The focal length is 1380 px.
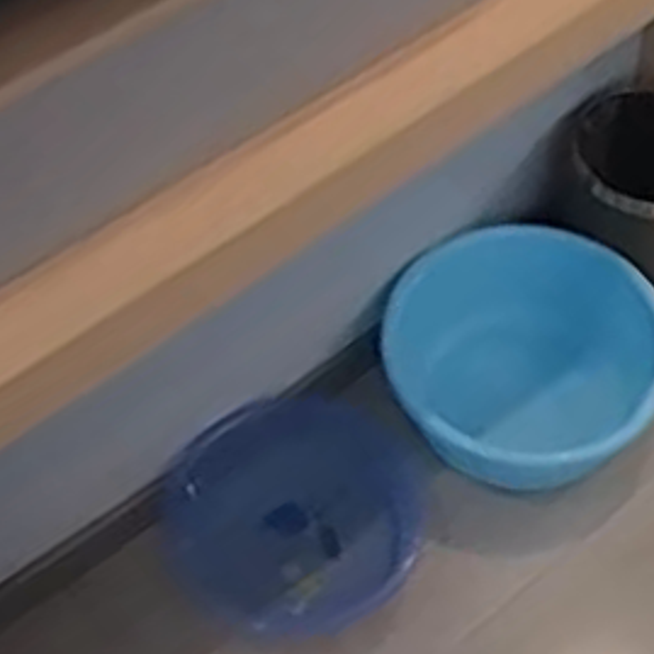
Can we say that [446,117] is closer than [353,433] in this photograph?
Yes

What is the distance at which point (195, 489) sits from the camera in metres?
1.750

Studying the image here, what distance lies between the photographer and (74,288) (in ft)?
3.771

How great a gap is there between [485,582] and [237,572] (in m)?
0.311

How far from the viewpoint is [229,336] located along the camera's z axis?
5.450 feet

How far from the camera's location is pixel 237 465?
1.771 meters

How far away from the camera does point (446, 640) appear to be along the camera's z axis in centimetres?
168.0

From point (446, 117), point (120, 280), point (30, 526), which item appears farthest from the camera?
point (30, 526)

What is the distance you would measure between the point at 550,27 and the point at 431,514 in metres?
0.681

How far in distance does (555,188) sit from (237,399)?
1.657ft

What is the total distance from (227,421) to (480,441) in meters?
0.324

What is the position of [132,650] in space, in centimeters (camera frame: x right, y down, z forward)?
(-23.6, 39.3, 168.4)

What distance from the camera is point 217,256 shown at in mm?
1179

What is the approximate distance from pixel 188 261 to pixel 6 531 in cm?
62.7

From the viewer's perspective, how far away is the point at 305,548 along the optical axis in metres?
1.740

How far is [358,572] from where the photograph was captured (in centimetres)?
173.1

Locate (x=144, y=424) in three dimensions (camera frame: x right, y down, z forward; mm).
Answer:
(-218, 117, 1671)

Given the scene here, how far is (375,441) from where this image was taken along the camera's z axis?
180.0cm

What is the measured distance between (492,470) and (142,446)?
0.441 meters

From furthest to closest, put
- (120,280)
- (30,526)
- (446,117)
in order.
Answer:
(30,526), (446,117), (120,280)

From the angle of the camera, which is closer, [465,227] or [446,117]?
[446,117]

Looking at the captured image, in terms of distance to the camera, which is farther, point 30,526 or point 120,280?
point 30,526

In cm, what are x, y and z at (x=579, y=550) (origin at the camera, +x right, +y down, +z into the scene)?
(32.2, 28.5, 173.8)
